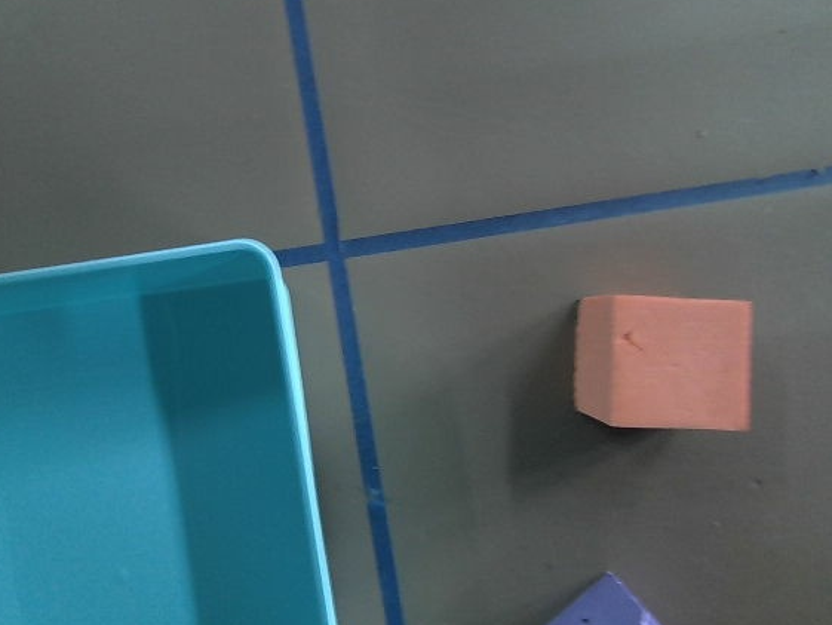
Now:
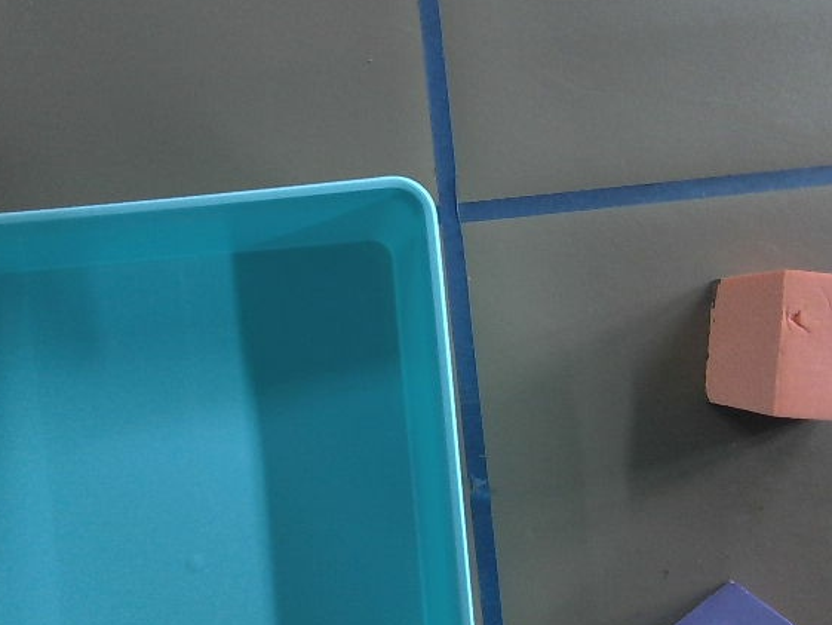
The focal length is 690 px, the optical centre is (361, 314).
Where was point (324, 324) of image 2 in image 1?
[226, 357]
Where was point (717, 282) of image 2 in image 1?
[577, 302]
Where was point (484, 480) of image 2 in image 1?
[378, 490]
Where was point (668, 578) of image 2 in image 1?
[550, 571]
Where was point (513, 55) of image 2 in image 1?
[385, 105]
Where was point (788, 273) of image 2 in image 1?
[618, 298]
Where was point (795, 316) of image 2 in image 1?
[627, 336]
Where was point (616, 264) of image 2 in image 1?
[487, 289]
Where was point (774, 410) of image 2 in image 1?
[613, 421]
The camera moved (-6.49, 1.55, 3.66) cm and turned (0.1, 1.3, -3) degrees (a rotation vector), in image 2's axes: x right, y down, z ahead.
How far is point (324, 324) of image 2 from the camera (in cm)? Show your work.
In image 1: (226, 357)
Lens distortion: small
With the camera's turn undone = (226, 357) rotated by (-0.1, -1.3, 3) degrees = (208, 351)
Shift in x = 208 - 324 = -116 px
Pixels from centre = 208 - 361 = -153 px
Depth = (focal length · move right - pixels from centre · move ahead) / shift = (690 · (-6.49) - (-153) · 3.66) / (-116) = (-4478.1 - (-559.98)) / (-116) = -3918.12 / (-116) = 33.8 cm
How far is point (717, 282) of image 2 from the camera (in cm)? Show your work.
In image 1: (577, 302)
Lens distortion: small
With the camera's turn undone = (577, 302) rotated by (-0.1, -1.3, 3) degrees = (560, 314)
Shift in x = 560 - 717 = -157 px
Pixels from centre = 560 - 361 = 199 px
Depth = (focal length · move right - pixels from centre · move ahead) / shift = (690 · (-6.49) - 199 · 3.66) / (-157) = (-4478.1 - 728.34) / (-157) = -5206.44 / (-157) = 33.2 cm
